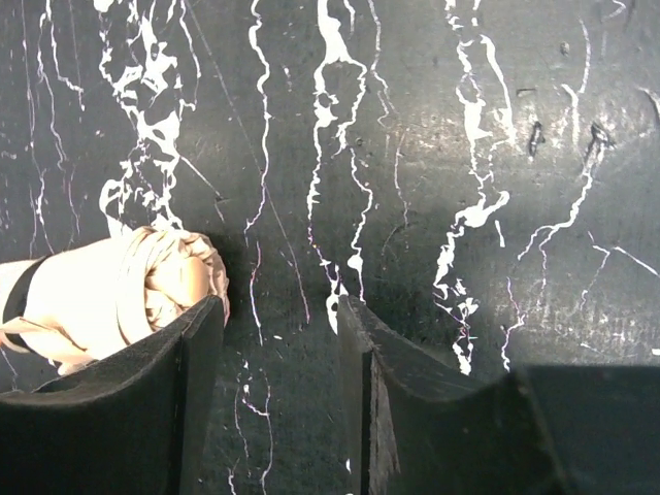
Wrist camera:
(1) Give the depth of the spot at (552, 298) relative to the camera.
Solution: about 188 millimeters
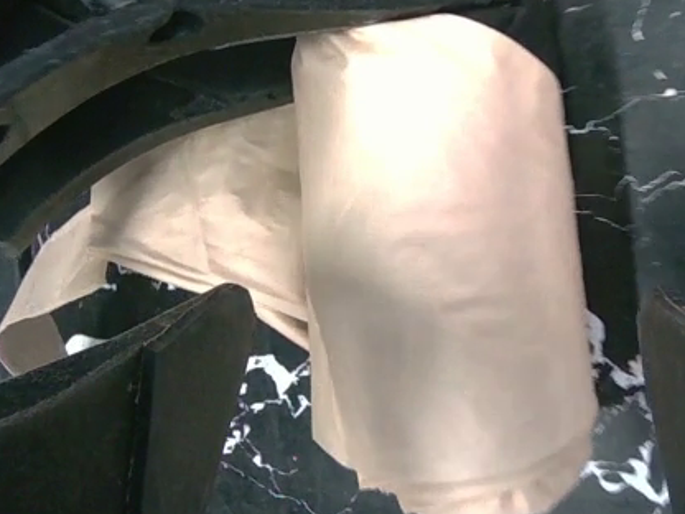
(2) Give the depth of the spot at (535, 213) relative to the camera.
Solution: about 149 millimeters
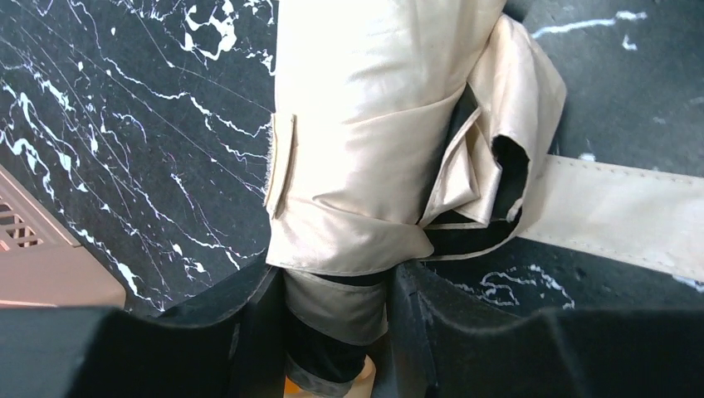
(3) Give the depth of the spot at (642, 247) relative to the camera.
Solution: about 112 millimeters
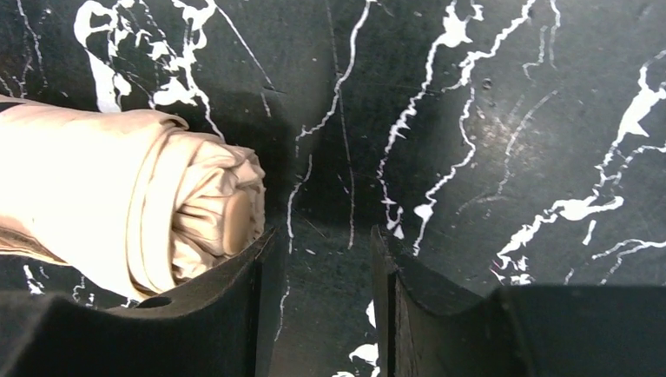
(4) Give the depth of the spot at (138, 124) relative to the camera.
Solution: about 129 millimeters
